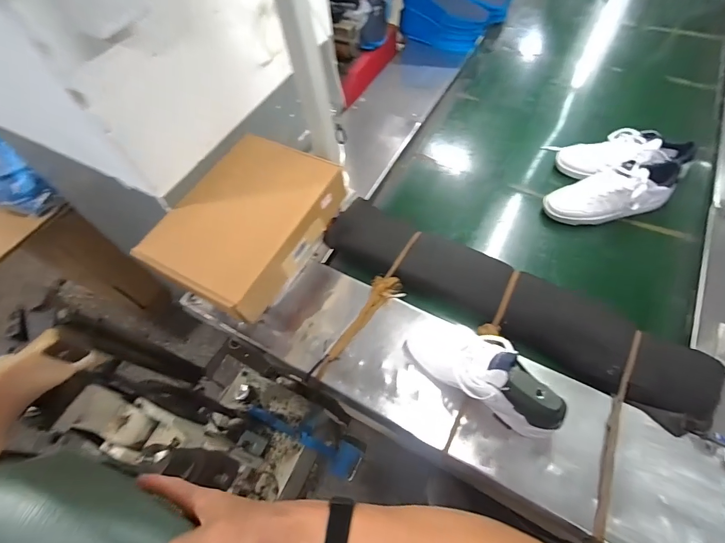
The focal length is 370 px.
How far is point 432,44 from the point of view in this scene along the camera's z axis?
128.3cm

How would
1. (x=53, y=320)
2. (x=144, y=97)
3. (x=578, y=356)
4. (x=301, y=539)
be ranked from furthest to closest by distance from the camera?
(x=578, y=356) → (x=144, y=97) → (x=53, y=320) → (x=301, y=539)

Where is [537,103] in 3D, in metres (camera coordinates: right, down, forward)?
(0.545, -0.523, 1.161)

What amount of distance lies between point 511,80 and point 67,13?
3.991 ft

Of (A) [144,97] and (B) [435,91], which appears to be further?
(B) [435,91]

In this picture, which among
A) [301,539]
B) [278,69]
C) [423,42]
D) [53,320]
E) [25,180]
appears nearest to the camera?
[301,539]

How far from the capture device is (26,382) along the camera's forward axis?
0.423 meters

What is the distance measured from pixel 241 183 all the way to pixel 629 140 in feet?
3.090

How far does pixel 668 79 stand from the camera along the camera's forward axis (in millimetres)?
1268

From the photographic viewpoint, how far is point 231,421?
1160 mm

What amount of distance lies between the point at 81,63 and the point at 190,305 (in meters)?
0.503

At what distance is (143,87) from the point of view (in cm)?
63.1

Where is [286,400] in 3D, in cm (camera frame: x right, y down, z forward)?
(-24.3, 41.6, 119.9)

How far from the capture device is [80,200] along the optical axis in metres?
1.177

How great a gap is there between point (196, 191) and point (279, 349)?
379 millimetres

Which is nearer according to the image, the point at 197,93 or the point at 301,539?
the point at 301,539

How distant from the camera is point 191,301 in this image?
0.868m

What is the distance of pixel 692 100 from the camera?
118.6 centimetres

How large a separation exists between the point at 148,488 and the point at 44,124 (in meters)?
1.340

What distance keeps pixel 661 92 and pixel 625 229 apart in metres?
0.779

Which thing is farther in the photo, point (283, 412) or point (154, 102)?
point (283, 412)

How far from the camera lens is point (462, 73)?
4.119 feet

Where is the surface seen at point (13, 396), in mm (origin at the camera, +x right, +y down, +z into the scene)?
(-392, 141, 418)
